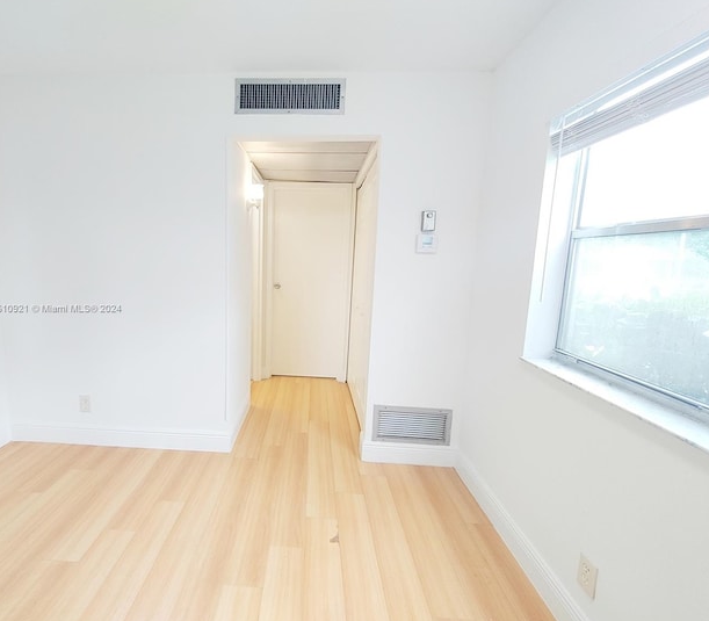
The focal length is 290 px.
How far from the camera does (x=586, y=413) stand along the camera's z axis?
3.42 feet

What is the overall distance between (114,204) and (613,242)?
2.58 m

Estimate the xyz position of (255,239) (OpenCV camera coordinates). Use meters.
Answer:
(-0.94, -0.67, 2.73)

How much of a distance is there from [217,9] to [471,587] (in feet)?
8.81

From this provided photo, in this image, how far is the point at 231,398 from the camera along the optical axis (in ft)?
6.63

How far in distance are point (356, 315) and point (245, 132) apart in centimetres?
174

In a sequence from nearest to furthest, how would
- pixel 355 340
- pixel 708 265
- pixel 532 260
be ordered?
pixel 708 265 → pixel 532 260 → pixel 355 340

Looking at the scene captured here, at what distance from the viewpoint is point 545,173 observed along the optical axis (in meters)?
1.29

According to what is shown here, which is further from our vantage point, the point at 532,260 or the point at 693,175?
the point at 532,260

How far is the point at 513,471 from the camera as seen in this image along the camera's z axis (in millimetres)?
1413

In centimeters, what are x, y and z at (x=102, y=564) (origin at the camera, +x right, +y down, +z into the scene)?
(-104, 104, 119)

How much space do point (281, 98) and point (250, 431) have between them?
7.47ft

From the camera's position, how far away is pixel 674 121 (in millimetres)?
917

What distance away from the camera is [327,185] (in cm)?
306

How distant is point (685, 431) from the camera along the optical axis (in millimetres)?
779

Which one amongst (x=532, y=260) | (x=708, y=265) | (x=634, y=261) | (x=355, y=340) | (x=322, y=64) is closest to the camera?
(x=708, y=265)

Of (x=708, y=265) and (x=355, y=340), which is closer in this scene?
(x=708, y=265)

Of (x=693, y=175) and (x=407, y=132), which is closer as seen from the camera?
(x=693, y=175)

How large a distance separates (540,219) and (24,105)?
2.94 meters

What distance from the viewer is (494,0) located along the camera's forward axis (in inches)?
48.2

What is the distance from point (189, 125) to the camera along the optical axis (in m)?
1.74

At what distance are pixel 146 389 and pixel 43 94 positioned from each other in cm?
189

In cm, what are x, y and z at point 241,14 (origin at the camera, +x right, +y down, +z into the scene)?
(-51, -134, 130)
